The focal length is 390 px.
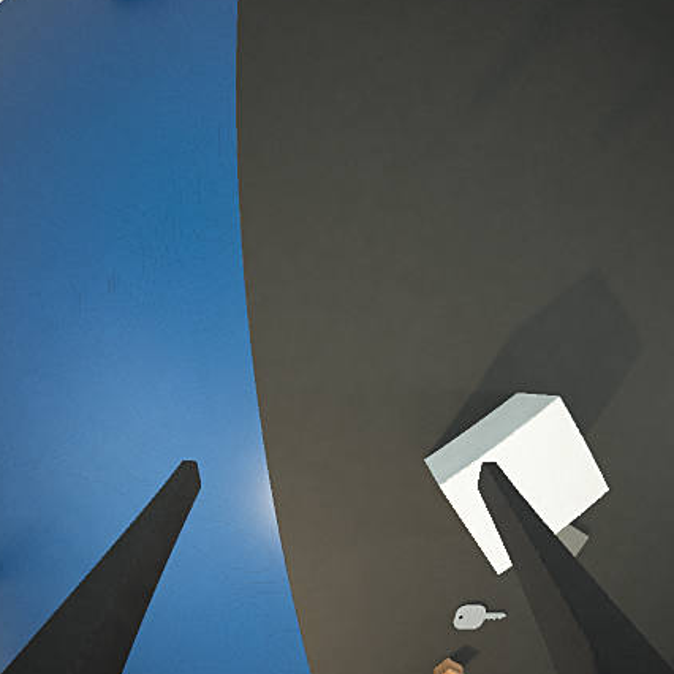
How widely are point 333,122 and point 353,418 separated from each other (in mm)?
272

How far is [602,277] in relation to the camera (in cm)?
29.1

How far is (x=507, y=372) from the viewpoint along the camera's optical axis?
293 mm

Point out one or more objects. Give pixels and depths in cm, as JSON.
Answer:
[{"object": "key", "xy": [473, 616], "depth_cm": 26.7}, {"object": "box", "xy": [529, 459], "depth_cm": 20.9}, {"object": "cube", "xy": [448, 673], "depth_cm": 24.6}]

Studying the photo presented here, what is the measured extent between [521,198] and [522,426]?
20.9 centimetres

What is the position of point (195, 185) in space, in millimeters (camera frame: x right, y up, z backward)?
(-488, 524, -1217)

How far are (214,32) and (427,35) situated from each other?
5.149 ft

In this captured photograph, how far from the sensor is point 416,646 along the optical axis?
271 mm

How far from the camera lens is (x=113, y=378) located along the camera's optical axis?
1171 mm

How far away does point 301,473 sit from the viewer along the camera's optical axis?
0.988 feet

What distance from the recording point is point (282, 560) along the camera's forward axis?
104.6 centimetres

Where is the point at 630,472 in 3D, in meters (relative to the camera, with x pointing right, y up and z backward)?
(0.268, -0.120, -0.268)

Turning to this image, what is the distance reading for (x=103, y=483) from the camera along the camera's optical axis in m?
1.14

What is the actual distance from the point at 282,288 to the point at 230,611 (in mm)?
1235

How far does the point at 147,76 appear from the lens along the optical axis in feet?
4.36
